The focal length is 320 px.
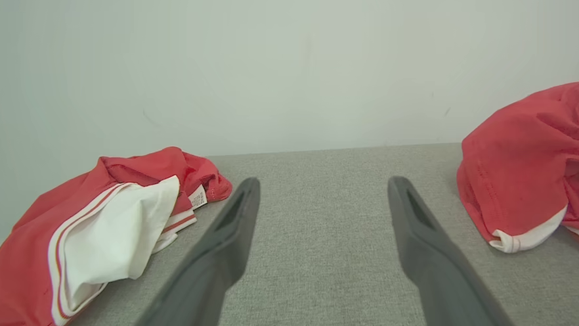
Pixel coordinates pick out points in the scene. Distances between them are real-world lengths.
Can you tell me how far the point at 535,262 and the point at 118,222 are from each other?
344 mm

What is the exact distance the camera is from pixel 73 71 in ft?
2.06

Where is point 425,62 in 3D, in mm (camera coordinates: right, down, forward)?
(253, -187, 579)

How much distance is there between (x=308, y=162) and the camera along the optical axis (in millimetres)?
440

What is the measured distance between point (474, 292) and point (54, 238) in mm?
303

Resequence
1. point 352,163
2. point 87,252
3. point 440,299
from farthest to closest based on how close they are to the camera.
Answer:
point 352,163 > point 87,252 > point 440,299

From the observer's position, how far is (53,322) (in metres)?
0.22

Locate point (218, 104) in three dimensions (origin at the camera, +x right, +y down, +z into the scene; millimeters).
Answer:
(-135, -111, 635)

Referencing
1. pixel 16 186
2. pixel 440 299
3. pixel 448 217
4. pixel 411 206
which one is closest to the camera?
pixel 440 299

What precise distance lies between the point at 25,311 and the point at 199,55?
47.7 cm

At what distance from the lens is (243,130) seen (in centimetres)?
65.2

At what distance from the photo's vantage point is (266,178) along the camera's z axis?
0.41 m

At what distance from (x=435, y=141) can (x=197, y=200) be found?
1.627ft

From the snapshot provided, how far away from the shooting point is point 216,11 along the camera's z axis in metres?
0.57

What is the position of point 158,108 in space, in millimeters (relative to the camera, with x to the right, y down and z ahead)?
(-251, -104, 645)

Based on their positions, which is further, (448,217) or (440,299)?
(448,217)

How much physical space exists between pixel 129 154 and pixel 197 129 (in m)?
0.16

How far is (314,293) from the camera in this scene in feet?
0.78

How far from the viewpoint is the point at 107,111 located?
653 millimetres

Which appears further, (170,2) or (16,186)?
(16,186)

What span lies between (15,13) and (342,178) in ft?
2.12

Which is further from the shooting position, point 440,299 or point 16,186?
point 16,186

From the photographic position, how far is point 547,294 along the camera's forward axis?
0.21 meters
